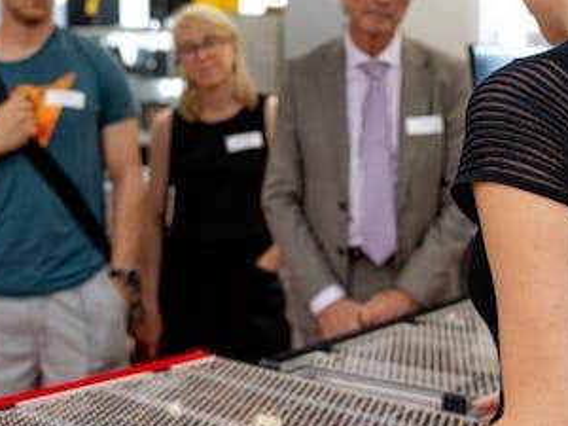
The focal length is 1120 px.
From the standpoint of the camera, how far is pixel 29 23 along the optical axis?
99.5 inches

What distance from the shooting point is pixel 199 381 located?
5.53 ft

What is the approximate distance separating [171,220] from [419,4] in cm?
746

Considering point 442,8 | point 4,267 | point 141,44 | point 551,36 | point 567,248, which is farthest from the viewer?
point 442,8

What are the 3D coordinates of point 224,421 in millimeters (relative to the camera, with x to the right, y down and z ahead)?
(-78, 273, 1481)

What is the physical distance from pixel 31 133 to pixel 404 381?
3.74ft

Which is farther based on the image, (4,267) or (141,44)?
(141,44)

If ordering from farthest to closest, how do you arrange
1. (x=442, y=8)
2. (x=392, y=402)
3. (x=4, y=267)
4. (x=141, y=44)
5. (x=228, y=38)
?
(x=442, y=8), (x=141, y=44), (x=228, y=38), (x=4, y=267), (x=392, y=402)

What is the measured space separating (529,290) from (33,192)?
1.77 metres

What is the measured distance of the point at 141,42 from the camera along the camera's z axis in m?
6.96

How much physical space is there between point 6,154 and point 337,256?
780 mm

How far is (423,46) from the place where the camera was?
2.63 metres

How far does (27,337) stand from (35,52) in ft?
2.14

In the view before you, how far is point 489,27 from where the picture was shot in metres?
9.97

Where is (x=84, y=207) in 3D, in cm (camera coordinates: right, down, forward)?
(-45, -1, 251)

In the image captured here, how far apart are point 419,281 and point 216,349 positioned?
86cm

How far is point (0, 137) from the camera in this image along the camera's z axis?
2407 millimetres

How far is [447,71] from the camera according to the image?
8.48ft

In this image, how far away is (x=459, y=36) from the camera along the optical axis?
10.0 m

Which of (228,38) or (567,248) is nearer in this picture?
(567,248)

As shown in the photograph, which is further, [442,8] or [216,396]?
[442,8]

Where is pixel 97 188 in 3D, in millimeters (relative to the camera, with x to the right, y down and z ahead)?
(-432, -58, 2590)

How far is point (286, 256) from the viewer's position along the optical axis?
8.42 feet
